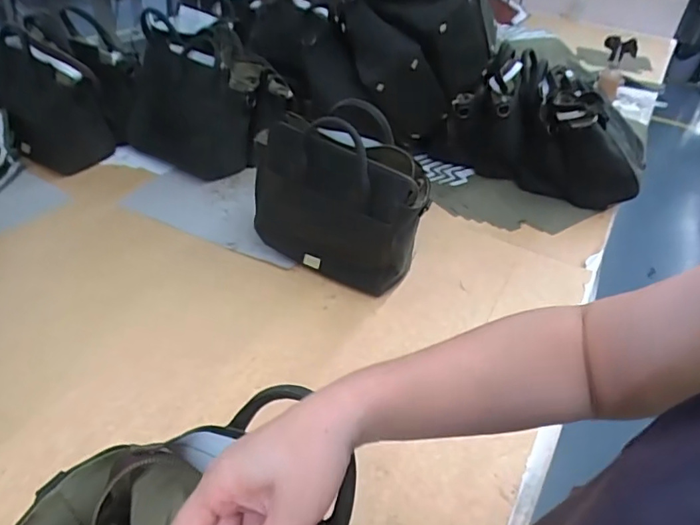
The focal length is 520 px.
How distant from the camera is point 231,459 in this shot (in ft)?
0.94

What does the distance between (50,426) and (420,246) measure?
0.59 m

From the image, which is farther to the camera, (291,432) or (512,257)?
(512,257)

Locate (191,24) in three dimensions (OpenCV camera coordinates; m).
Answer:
(-0.398, -0.597, 1.318)

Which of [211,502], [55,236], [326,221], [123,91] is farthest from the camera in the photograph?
[123,91]

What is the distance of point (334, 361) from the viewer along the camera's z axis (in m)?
0.68

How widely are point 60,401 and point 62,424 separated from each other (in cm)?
3.8

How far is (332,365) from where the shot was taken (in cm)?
67.3

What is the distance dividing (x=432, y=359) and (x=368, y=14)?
0.79 meters

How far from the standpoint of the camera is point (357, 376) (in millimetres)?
322

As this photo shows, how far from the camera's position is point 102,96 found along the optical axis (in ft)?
2.98

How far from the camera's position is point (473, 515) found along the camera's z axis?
531 mm

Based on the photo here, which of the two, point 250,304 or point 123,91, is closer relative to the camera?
point 250,304

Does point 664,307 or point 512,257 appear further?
point 512,257

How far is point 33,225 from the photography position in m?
0.87

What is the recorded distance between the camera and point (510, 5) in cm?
212.6

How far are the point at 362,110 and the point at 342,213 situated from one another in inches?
5.72

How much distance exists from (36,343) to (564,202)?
94.2 cm

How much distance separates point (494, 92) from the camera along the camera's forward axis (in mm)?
995

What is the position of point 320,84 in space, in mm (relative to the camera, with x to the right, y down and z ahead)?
(-53, -325, 957)

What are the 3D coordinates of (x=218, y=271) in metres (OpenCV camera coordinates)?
(-0.203, 0.014, 0.807)

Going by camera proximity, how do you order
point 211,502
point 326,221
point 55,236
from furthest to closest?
point 55,236, point 326,221, point 211,502
